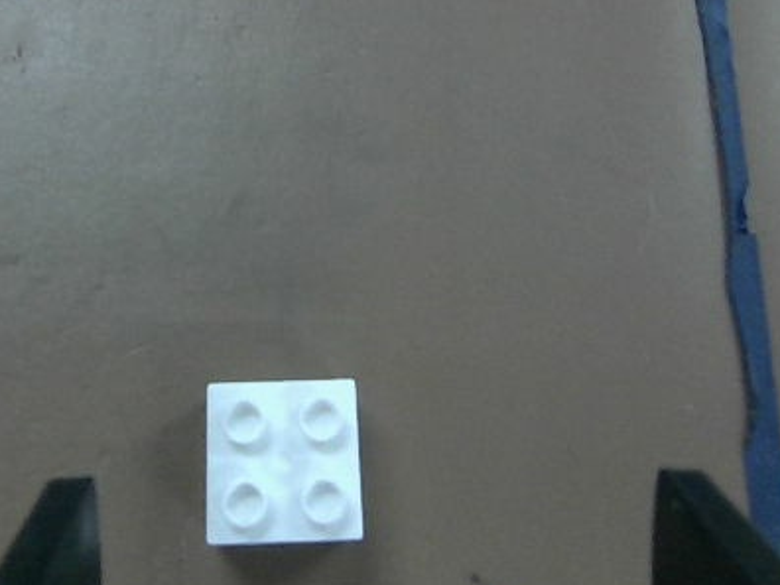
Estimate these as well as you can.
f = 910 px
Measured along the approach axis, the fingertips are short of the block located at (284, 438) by 0.029 meters.
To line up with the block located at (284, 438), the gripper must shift left.
